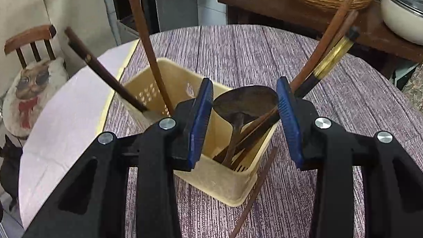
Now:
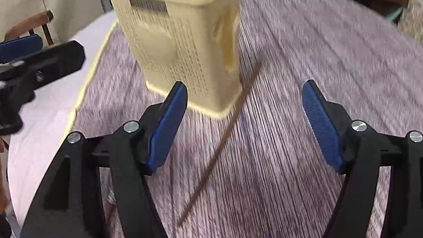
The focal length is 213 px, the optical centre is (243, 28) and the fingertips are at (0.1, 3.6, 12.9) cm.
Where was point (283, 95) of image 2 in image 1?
[294, 186]
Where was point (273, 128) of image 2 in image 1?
[283, 218]
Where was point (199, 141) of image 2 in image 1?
[215, 226]
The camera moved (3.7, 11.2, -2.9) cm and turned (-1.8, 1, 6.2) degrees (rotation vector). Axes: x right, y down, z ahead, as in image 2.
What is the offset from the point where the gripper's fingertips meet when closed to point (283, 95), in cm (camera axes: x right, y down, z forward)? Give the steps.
Match in image 1: (294, 186)
Lens distortion: too large to triangulate
Estimated depth ≈ 25.9 cm
Right of the camera ≈ 5.0 cm
Down from the camera ≈ 8.5 cm
Offset = (right, down, depth) − fingertips = (5.0, 8.5, 25.9) − (0.1, 3.6, 12.9) = (4.9, 4.9, 13.0) cm
Between the fingers? no
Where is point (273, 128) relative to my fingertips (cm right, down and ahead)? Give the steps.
Match in image 1: (283, 218)
Lens distortion: too large to triangulate
Estimated depth ≈ 21.9 cm
Right of the camera ≈ 3.4 cm
Down from the camera ≈ 11.1 cm
Offset = (right, down, depth) − fingertips = (3.4, 11.1, 21.9) − (0.1, 3.6, 12.9) = (3.3, 7.5, 9.0) cm
Between the fingers? no
